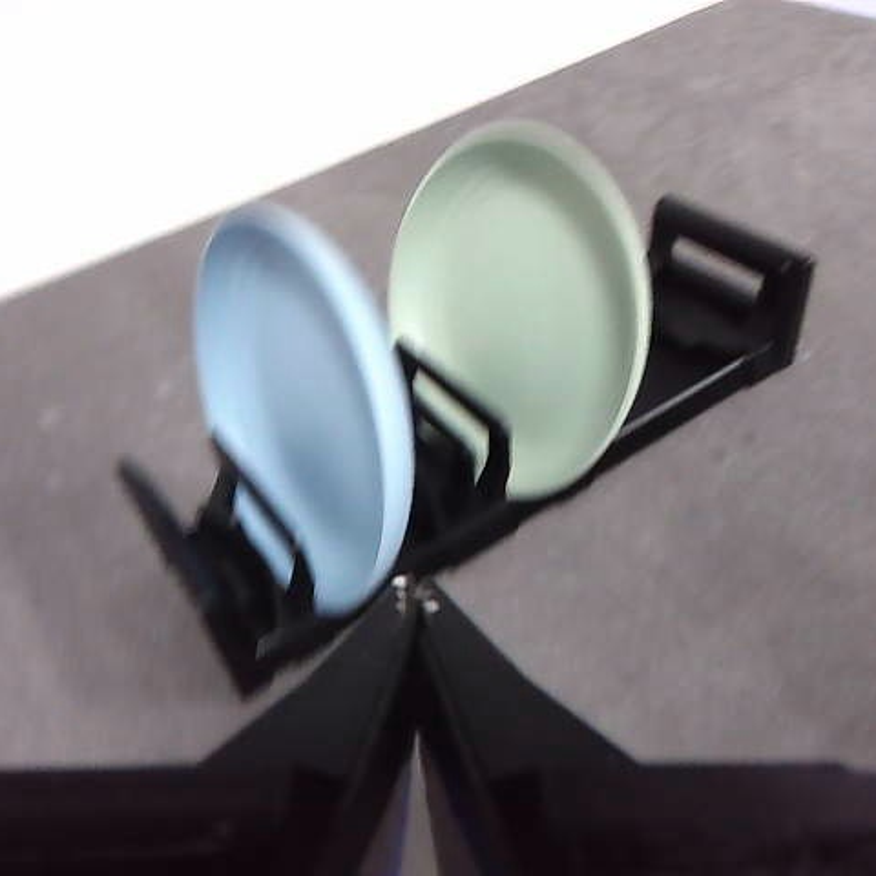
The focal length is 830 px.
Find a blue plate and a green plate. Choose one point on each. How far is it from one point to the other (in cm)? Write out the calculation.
Blue plate: pixel (302, 384), depth ≈ 42.8 cm
Green plate: pixel (521, 292), depth ≈ 46.5 cm
Gap across the image ≈ 13.0 cm
Depth gap = 46.5 - 42.8 = 3.7 cm
Total distance = sqrt(gap across the image^2 + depth gap^2) = sqrt(13.0^2 + 3.7^2) = 13.5 cm
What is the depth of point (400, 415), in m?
0.34
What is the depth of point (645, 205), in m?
0.70
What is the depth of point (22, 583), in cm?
48.8
